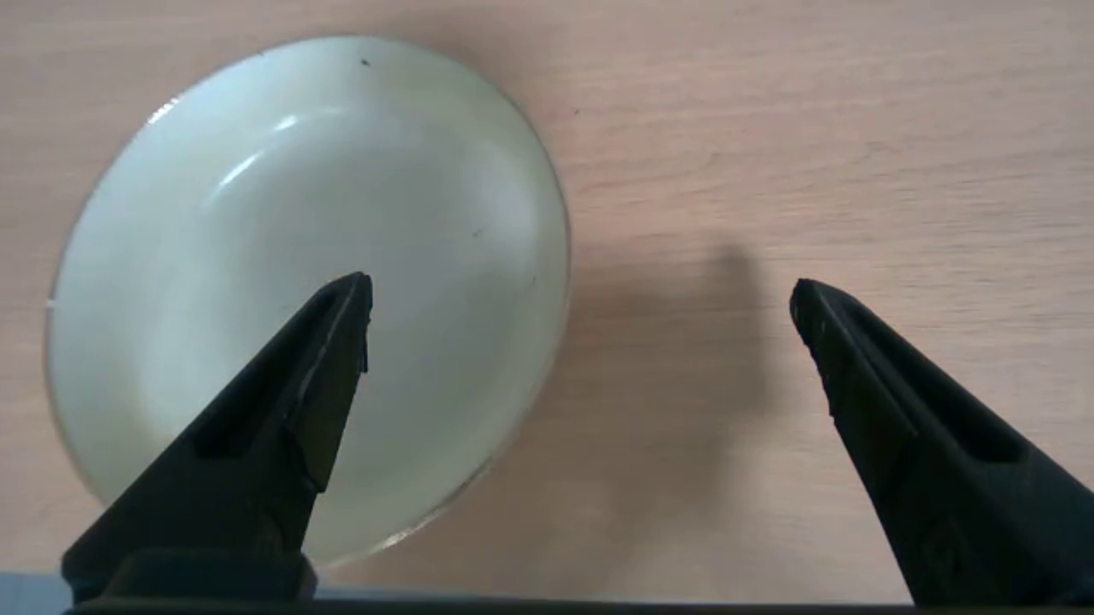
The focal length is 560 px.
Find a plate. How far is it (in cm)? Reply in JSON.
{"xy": [344, 159], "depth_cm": 18.0}
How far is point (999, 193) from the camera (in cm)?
14.9
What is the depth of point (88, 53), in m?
0.214
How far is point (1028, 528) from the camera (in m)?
0.062
